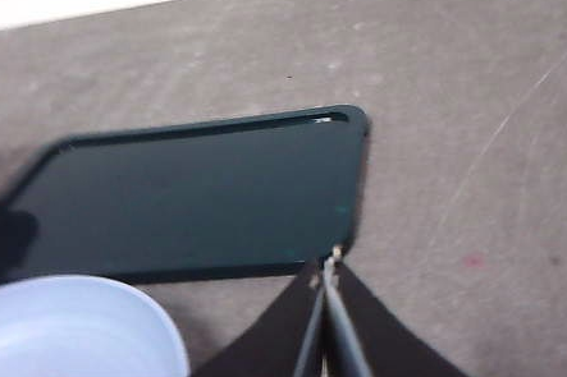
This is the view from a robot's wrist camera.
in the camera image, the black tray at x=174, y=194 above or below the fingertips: above
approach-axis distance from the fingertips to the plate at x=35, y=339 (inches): 6
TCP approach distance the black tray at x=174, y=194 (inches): 10
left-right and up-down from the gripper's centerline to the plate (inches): 6 to the left, 5 down
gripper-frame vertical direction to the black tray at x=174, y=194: down
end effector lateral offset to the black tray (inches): 4 to the left
